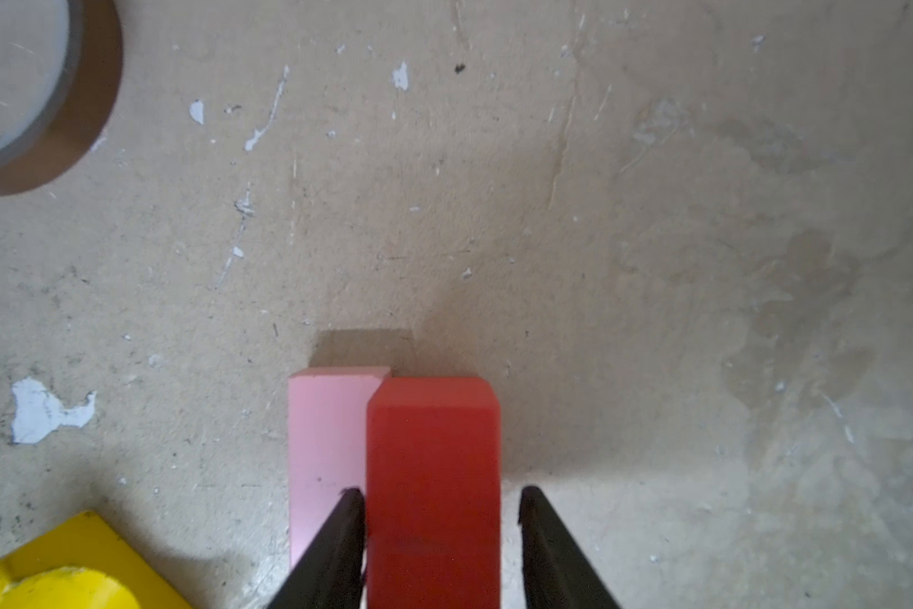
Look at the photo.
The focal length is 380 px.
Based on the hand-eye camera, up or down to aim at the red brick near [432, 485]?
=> up
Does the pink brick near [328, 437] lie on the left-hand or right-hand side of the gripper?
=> left
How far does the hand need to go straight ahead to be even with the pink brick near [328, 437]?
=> 2.2 centimeters
